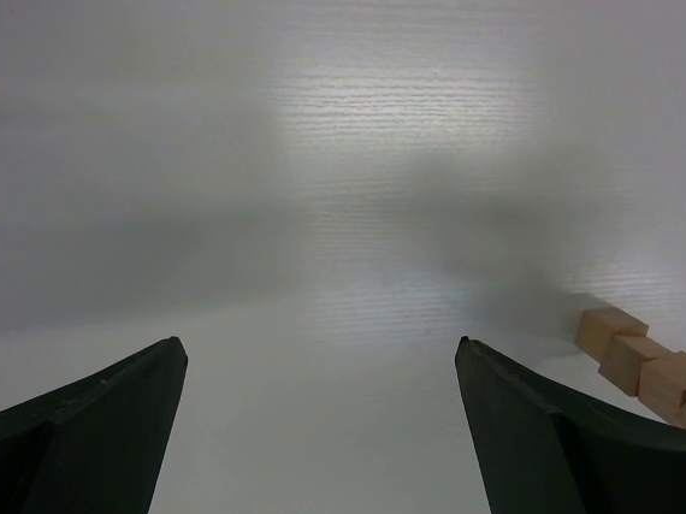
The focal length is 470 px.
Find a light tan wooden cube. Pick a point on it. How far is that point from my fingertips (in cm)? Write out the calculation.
Where the fingertips would meet: at (317, 348), depth ≈ 14.9 cm
Light tan wooden cube: at (630, 352), depth ≈ 30.1 cm
Forward = object depth - fingertip depth = 30.1 - 14.9 = 15.2 cm
Right of the fingertips ≈ 19.4 cm
Down from the fingertips ≈ 2.2 cm
Distance = sqrt(forward^2 + right^2 + down^2) = sqrt(15.2^2 + 19.4^2 + 2.2^2) = 24.7 cm
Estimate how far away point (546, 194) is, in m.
0.292
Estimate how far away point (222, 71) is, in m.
0.223
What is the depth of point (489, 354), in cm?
12.3
